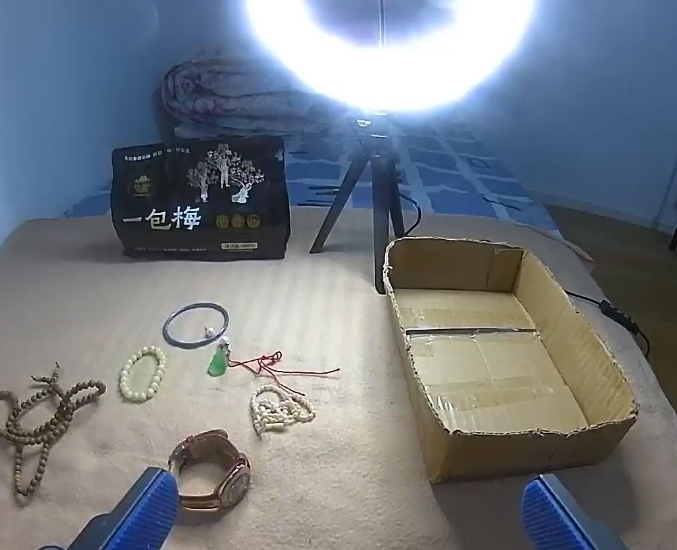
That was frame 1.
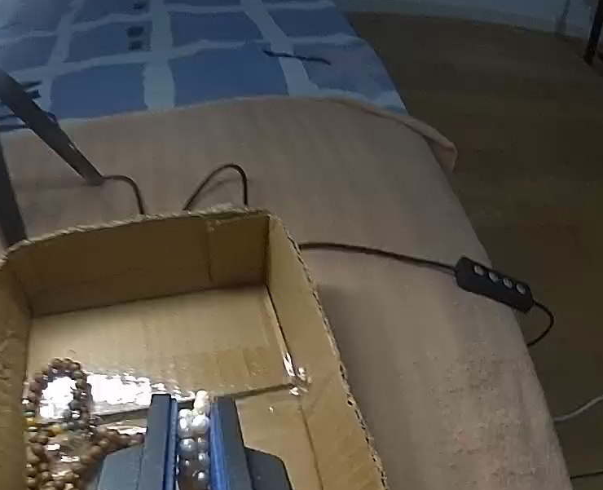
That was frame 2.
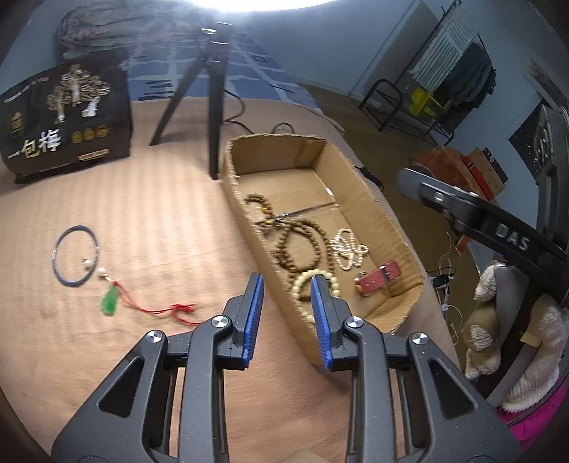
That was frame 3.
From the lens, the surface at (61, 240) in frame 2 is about 0.256 m away.
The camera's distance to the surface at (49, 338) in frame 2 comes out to 0.273 m.
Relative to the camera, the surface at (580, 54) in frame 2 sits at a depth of 1.521 m.
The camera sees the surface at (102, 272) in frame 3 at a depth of 0.159 m.
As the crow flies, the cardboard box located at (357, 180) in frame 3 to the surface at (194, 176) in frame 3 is 0.223 m.
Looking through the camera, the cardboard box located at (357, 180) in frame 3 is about 0.293 m away.
